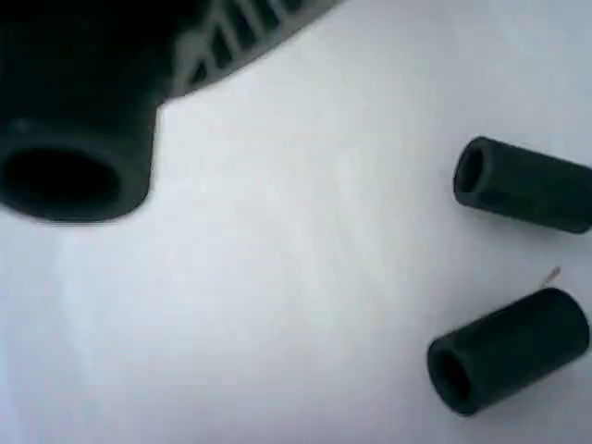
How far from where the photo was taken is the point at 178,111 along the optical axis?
0.681 ft

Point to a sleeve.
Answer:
[68,170]

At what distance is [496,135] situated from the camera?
0.200 metres
